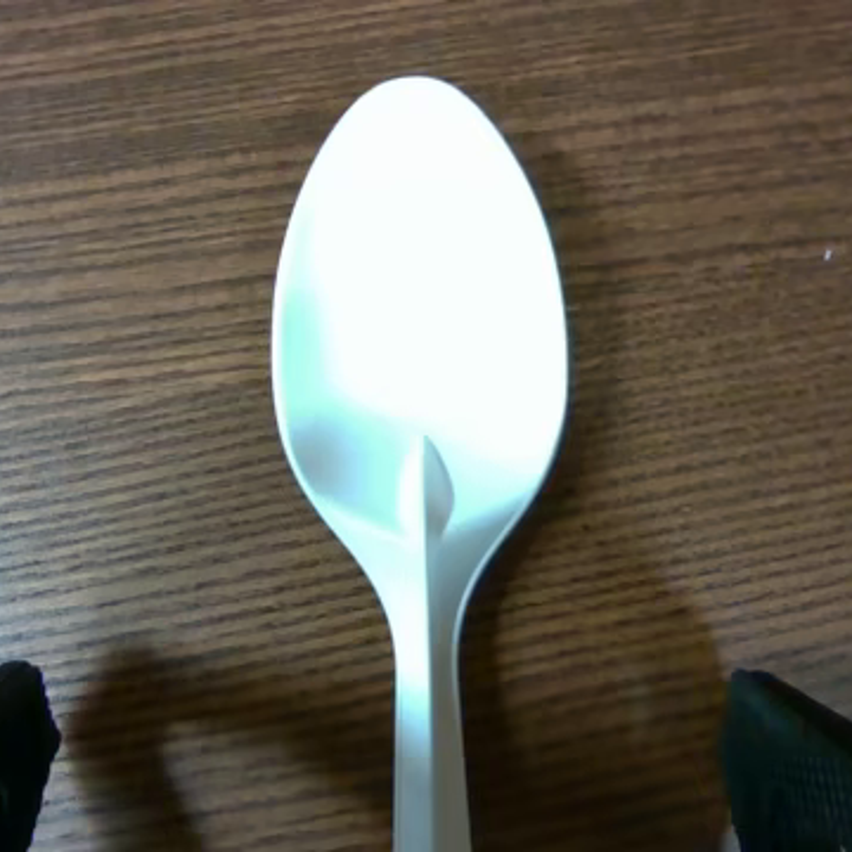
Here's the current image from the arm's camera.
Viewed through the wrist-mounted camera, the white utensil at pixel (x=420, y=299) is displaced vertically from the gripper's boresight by 1.8 inches up.
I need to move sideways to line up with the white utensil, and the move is 0.2 inches to the right.
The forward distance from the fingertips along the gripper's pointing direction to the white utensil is 0.9 inches.
